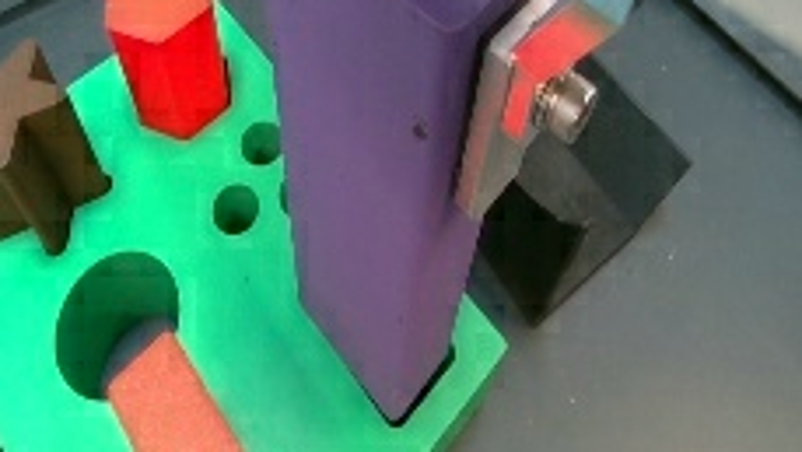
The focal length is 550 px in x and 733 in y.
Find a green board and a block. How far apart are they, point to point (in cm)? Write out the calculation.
Green board: pixel (15, 341), depth ≈ 23.0 cm
Block: pixel (159, 19), depth ≈ 24.1 cm
Gap across the image ≈ 11.9 cm
Depth gap = 24.1 − 23.0 = 1.1 cm
Distance = √(gap across the image² + depth gap²) = √(11.9² + 1.1²) = 12.0 cm
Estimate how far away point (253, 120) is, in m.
0.283
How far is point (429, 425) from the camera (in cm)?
21.6
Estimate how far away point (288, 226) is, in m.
0.256
